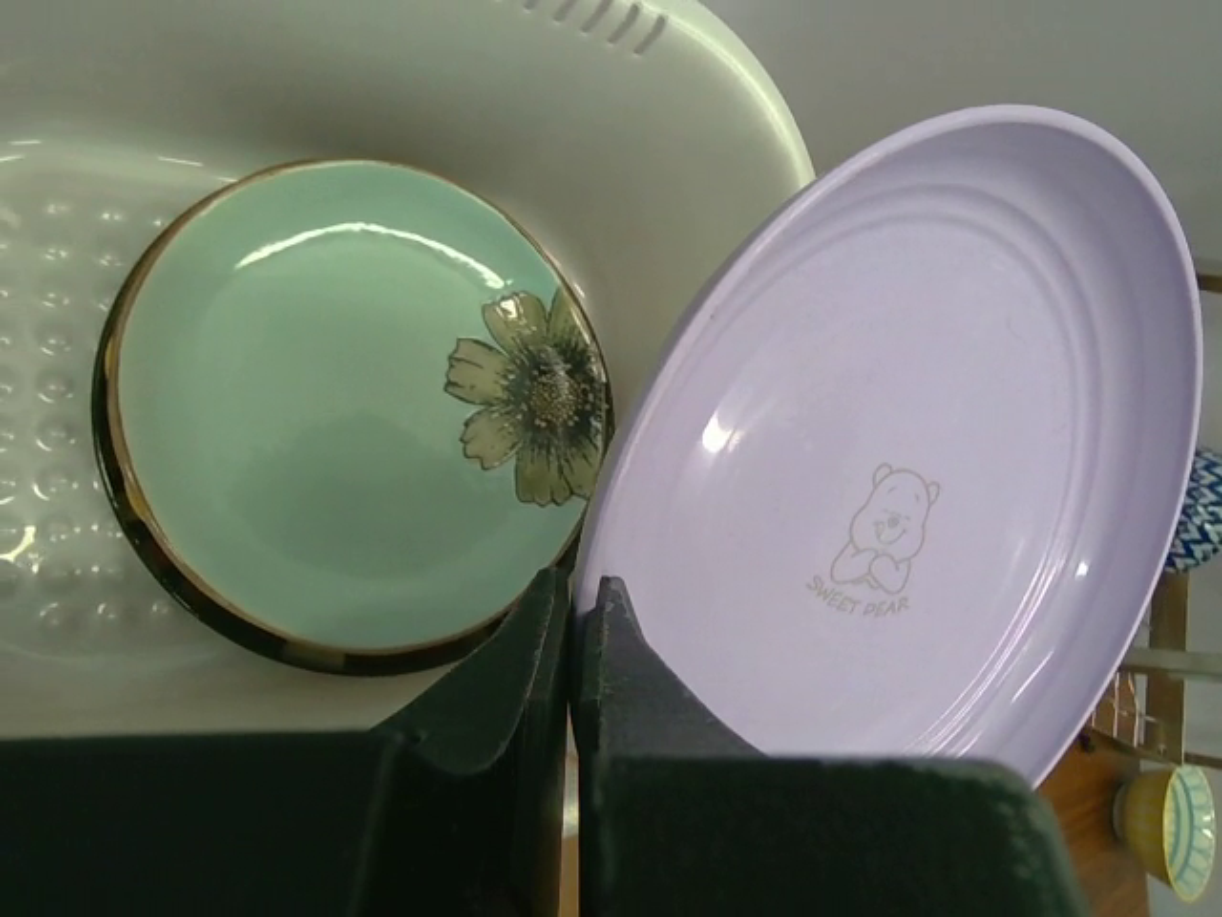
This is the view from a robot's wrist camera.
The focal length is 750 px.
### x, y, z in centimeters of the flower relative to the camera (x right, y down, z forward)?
[-4.0, -3.5, 35.0]

